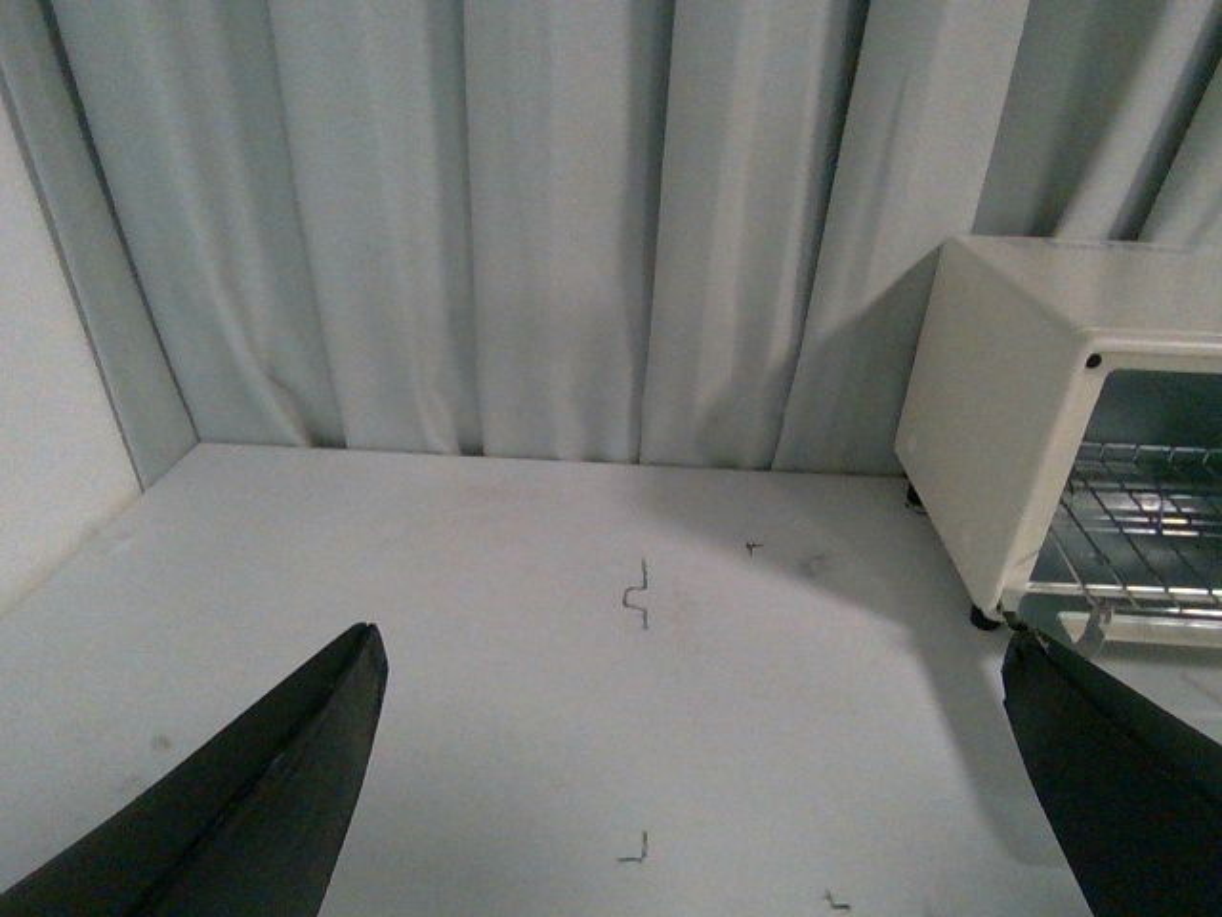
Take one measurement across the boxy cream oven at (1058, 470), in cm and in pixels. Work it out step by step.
True size ≈ 25.0 cm
Endpoints: (1058, 241), (1058, 627)
Size in the image = 627 − 241 = 386 px
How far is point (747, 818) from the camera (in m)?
0.363
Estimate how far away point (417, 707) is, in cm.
41.3
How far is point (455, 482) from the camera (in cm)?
60.1
